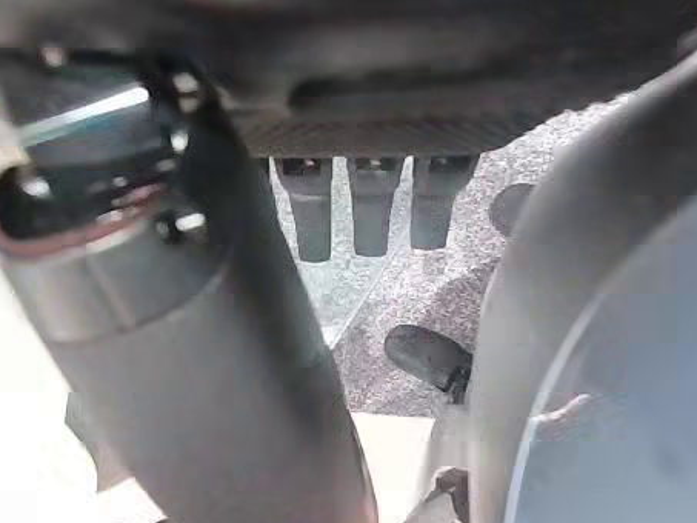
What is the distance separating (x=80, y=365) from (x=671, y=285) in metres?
0.141

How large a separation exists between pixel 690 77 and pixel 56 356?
0.367 feet

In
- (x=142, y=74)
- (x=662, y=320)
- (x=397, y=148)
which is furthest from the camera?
(x=662, y=320)

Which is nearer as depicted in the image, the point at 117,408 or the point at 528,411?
the point at 117,408

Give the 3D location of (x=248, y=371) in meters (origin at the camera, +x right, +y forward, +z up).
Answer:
(-0.015, 0.068, -0.016)

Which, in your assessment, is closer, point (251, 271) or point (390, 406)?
point (251, 271)

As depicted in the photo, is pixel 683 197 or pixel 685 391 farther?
pixel 685 391

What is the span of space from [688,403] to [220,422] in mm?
139

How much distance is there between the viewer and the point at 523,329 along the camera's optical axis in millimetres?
94

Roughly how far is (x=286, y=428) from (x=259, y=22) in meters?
0.059

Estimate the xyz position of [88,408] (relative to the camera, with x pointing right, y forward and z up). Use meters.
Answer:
(-0.040, 0.069, -0.023)

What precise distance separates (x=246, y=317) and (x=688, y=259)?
120 mm

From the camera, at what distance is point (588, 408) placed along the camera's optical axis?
0.136 meters

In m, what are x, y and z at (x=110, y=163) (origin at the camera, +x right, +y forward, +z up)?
(-0.029, 0.056, 0.012)

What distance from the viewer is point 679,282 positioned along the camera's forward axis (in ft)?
0.421

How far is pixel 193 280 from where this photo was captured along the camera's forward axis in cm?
5.9

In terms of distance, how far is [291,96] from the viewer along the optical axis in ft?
0.208

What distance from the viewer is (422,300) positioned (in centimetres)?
67.2

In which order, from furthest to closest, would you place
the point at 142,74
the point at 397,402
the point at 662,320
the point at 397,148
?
the point at 397,402 > the point at 662,320 > the point at 397,148 > the point at 142,74

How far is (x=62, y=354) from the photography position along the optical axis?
0.205 ft

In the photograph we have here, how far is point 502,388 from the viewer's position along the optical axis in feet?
0.326

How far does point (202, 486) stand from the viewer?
7.8 cm
